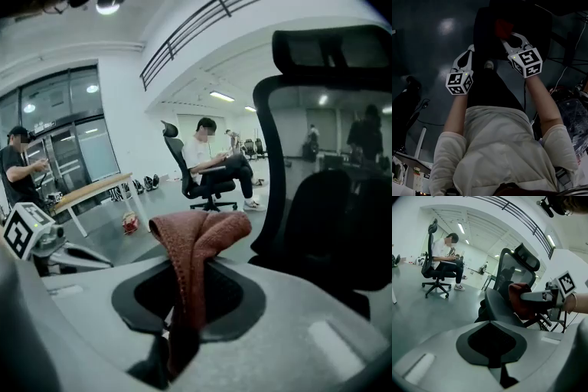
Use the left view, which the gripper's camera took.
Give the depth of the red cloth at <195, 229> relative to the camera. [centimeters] 9.8 cm
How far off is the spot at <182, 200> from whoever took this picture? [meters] 2.060 m
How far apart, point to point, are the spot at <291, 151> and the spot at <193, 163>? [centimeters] 93.3 cm
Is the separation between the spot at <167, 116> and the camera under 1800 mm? No
